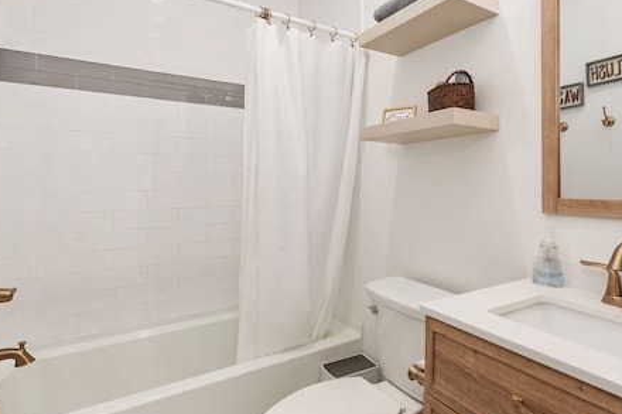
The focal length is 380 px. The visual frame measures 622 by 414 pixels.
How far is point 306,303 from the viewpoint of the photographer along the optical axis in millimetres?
1782

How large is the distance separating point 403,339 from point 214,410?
80cm

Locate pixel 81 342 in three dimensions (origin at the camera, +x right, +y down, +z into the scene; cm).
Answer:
(-108, 65, 203)

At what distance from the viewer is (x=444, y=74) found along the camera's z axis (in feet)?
4.67

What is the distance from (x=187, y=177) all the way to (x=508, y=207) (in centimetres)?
172

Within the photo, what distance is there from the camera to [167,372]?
209 centimetres

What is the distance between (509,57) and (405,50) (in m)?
0.51

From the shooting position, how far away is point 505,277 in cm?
120

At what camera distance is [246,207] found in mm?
1718

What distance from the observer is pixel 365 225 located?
1945mm

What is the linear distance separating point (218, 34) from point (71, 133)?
95cm

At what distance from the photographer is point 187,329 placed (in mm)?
2149

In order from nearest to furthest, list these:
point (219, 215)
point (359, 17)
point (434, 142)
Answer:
point (434, 142), point (359, 17), point (219, 215)

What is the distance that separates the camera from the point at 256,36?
1.68 meters

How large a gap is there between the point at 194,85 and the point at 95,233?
3.09 ft

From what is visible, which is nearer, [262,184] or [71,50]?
[262,184]

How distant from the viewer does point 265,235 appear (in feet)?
5.58

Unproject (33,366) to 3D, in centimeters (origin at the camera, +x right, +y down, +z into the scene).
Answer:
(-117, 68, 184)

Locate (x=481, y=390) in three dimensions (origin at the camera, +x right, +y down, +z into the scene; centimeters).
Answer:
(37, 39, 78)

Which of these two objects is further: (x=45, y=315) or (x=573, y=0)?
(x=45, y=315)

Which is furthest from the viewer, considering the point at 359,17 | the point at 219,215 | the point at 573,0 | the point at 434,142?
the point at 219,215

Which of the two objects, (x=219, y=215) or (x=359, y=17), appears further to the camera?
(x=219, y=215)

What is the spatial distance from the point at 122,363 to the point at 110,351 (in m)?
0.09
